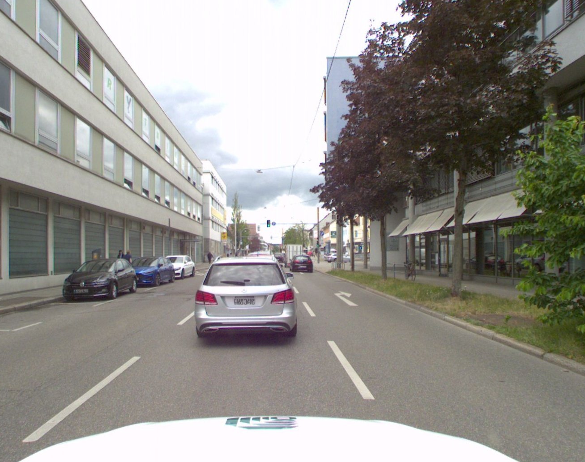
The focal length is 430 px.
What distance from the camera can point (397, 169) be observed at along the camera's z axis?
1950cm

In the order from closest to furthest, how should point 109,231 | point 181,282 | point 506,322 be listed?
point 506,322 < point 181,282 < point 109,231

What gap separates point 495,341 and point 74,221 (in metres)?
19.7

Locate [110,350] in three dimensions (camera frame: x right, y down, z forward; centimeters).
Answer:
(-294, 189, 663)

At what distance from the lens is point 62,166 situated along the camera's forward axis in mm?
18034

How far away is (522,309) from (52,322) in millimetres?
11179

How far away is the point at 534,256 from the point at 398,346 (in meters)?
2.48

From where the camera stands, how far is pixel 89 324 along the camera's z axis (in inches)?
364

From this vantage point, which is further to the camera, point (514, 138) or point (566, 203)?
point (514, 138)

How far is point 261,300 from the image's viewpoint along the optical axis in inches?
276

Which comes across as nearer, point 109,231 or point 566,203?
point 566,203

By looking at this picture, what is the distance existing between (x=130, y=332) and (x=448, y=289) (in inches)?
429

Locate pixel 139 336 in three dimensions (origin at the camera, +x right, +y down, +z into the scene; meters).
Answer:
(-2.90, 1.96, 7.83)

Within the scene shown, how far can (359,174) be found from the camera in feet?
75.9

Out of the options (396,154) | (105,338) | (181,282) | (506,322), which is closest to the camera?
(105,338)

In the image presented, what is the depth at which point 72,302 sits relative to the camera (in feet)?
45.8

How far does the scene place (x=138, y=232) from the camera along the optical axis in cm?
3168

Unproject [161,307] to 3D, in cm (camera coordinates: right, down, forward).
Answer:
(-380, 217, 1203)

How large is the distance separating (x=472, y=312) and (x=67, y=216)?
59.9ft

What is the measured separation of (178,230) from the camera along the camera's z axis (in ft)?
144

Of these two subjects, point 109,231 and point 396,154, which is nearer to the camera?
point 396,154

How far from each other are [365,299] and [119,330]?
8799 mm

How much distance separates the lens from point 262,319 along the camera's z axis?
697 cm
